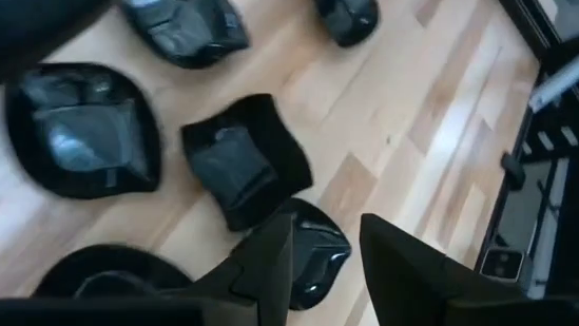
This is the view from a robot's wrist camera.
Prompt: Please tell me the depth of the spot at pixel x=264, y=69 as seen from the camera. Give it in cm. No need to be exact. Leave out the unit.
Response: 32

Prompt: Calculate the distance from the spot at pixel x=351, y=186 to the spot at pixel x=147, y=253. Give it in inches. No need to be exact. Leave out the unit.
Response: 8

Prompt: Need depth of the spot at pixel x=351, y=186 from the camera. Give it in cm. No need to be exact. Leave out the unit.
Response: 34

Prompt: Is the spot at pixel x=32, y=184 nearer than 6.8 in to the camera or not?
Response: nope

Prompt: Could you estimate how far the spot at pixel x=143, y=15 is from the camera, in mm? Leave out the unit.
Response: 258

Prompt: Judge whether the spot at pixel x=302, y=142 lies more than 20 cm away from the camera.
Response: yep

